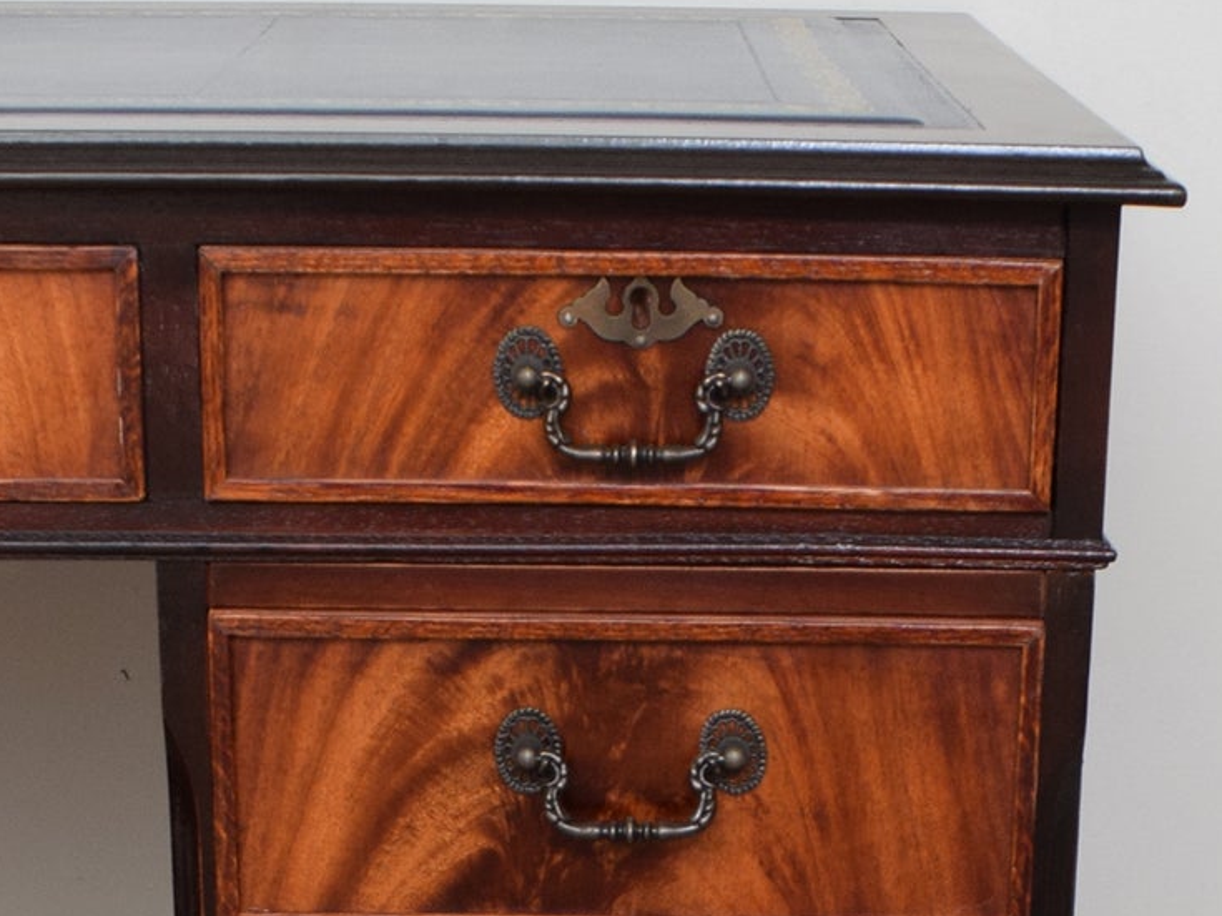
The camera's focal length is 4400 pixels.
Query: What's the end-to-end length of the top drawer at pixel 454,431?
Result: 0.33 m
Query: Please report the distance between the lens and the top drawer at pixel 454,431.
Result: 1.74 m
